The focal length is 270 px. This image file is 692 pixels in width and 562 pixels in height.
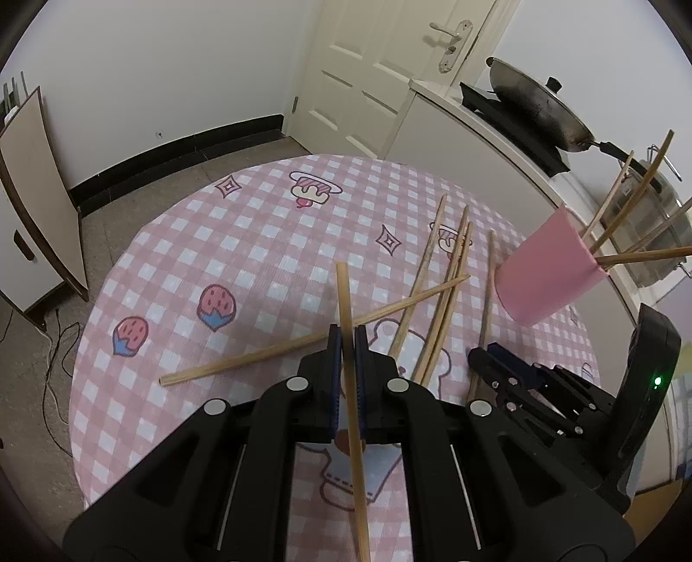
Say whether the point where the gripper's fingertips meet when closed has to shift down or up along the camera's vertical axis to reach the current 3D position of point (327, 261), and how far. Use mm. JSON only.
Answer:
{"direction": "up", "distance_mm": 39}

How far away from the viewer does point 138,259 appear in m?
0.153

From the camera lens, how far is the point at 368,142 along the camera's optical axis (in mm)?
1184

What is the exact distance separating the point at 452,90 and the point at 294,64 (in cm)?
111.6

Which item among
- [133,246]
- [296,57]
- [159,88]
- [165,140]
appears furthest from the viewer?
[296,57]

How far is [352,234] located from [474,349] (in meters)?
0.140

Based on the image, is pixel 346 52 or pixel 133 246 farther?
pixel 346 52

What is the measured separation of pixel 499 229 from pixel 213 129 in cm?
149.3

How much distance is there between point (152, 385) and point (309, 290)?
4.96 inches

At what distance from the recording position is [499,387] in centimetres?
14.4

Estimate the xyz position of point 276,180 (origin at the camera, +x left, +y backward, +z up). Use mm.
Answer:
(69, -240, 82)

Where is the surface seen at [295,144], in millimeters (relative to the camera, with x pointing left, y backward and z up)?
(328, -1521, 761)

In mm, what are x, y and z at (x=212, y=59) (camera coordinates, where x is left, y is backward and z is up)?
(653, -866, 994)

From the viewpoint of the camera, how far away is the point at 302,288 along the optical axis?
18.5 centimetres

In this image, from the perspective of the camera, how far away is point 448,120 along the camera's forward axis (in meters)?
0.434

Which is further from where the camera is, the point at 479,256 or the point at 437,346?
the point at 479,256

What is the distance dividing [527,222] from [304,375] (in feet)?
1.624

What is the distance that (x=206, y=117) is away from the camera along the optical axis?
3.713 feet

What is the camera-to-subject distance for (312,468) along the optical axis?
0.392 feet

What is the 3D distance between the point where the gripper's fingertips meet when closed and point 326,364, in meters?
0.041

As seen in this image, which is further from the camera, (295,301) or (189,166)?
(189,166)

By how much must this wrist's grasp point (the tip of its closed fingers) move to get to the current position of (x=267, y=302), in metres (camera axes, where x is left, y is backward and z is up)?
(0.053, -0.041, 0.011)

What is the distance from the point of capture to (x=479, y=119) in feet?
1.369

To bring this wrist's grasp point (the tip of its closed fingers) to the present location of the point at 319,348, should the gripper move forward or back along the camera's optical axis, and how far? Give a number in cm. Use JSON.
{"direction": "forward", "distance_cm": 3.4}

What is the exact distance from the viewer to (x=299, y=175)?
0.254 meters

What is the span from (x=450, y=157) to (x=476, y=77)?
55.5 cm

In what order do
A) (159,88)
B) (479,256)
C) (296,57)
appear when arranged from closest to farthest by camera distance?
(479,256)
(159,88)
(296,57)
